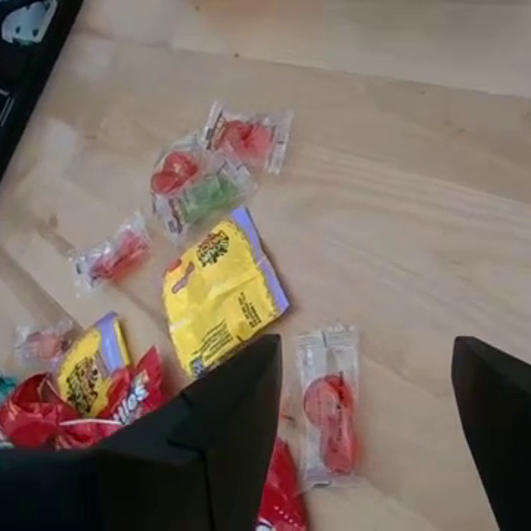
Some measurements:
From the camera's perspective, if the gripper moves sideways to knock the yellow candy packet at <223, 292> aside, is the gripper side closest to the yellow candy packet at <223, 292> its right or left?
left
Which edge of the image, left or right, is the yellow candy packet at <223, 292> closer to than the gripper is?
left
